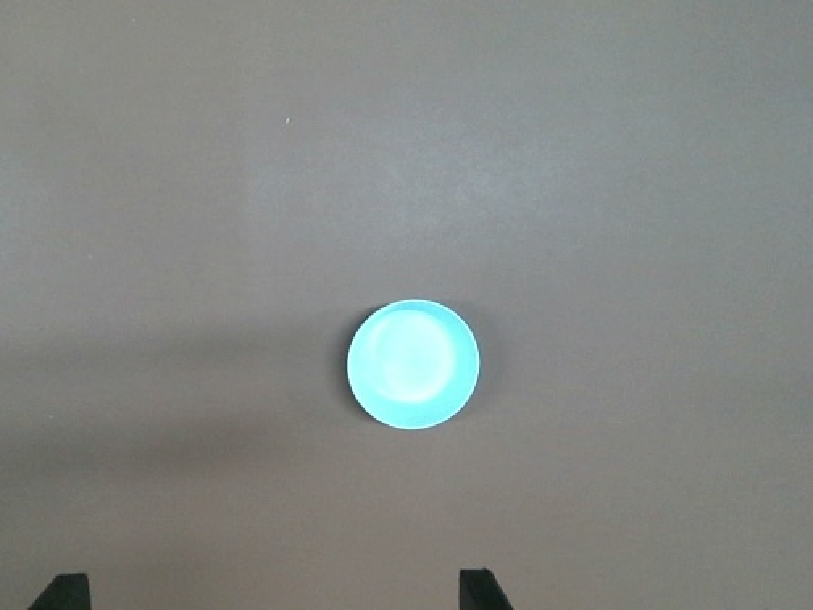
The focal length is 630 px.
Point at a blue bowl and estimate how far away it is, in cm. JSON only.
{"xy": [413, 367], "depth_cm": 60.6}
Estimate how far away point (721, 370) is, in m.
0.61
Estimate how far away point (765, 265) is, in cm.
59.1
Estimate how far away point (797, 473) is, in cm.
62.3
